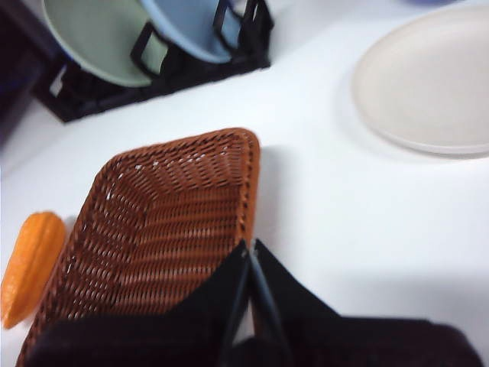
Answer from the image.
If I'm looking through this camera, how far away is the white plate at (429, 80) (millimetres)?

The white plate at (429, 80) sits about 365 mm away.

If I wanted my jaws lined up with the white plate at (429, 80), how far would I slide sideways (millimetres)?

188 mm to the right, roughly.

In the tool frame, what's the up-or-down component of the offset to the white plate at (429, 80) from the tool axis (millimetres)?

Approximately 40 mm up.

